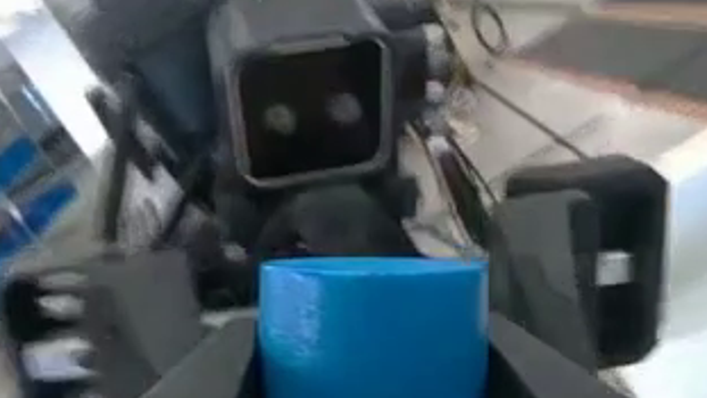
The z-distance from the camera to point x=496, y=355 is 9.2 centimeters.
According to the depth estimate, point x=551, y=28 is 432.5 centimeters from the camera.
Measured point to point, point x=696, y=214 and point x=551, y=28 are 397.5 centimeters apart.
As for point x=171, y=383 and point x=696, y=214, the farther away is point x=696, y=214.
